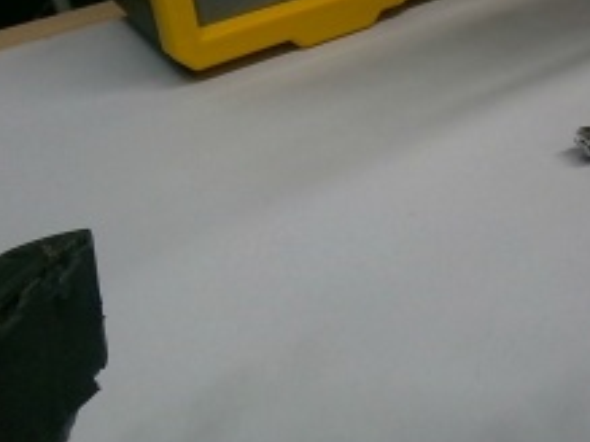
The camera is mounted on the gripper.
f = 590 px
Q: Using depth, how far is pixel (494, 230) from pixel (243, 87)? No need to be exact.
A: roughly 165 millimetres
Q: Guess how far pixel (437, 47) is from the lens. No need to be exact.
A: roughly 337 millimetres
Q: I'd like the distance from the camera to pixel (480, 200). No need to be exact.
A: roughly 232 millimetres
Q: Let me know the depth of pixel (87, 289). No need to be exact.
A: roughly 88 millimetres
